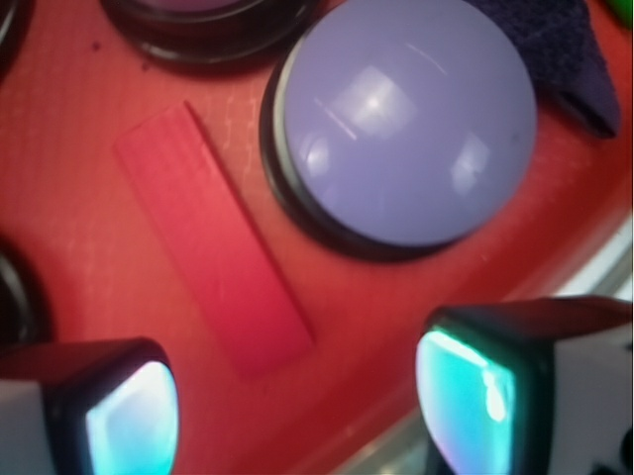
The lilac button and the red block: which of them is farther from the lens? the red block
